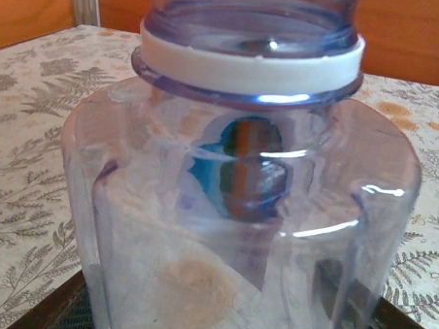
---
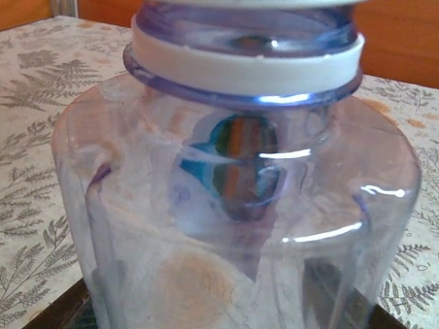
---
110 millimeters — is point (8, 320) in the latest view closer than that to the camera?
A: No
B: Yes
A
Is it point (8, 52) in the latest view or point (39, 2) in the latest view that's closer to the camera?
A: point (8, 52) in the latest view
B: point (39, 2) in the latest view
A
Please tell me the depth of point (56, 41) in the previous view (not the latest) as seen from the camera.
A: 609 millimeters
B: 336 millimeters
A
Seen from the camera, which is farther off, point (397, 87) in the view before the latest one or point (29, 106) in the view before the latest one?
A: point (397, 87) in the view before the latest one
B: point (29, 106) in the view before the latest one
A
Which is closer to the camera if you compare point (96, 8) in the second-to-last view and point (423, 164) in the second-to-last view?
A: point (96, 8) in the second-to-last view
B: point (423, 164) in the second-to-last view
B
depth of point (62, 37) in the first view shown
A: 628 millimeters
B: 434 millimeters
A
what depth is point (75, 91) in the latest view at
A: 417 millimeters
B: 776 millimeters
A
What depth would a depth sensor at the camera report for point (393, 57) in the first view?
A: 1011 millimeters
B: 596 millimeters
B
